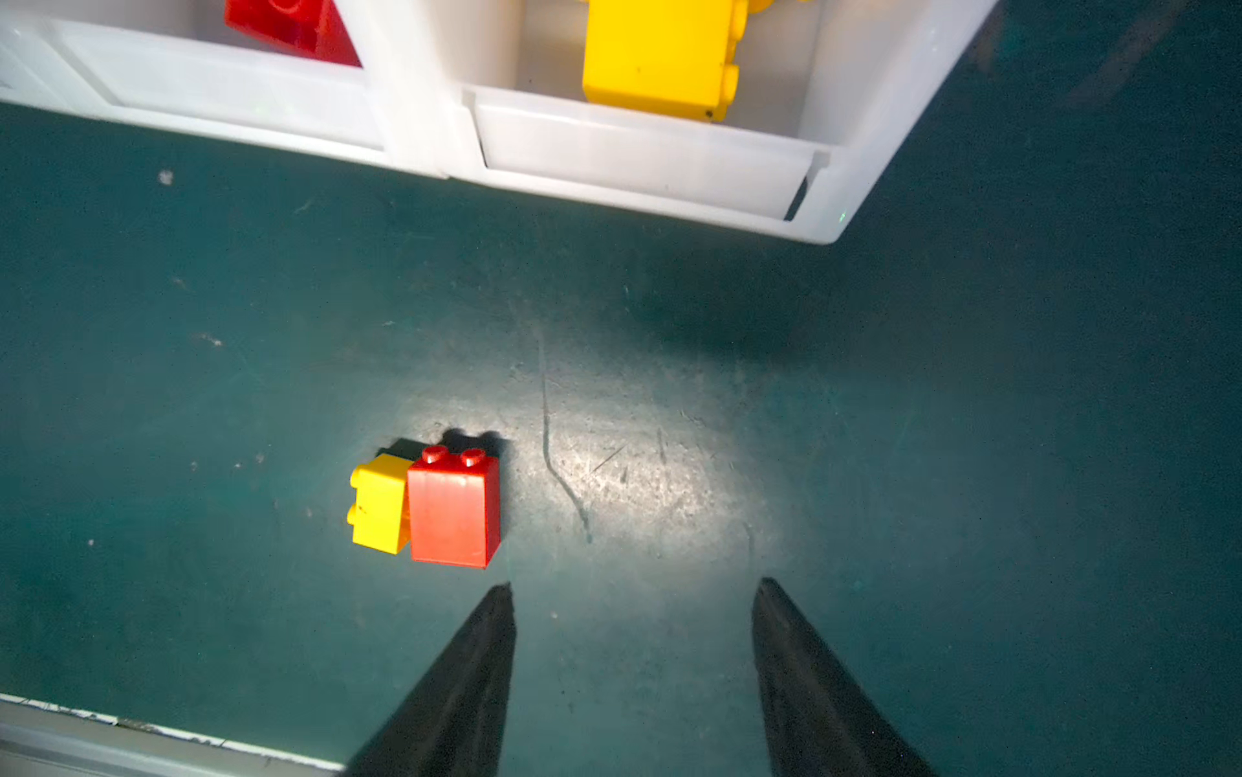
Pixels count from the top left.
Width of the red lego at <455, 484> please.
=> Approximately 0.035 m.
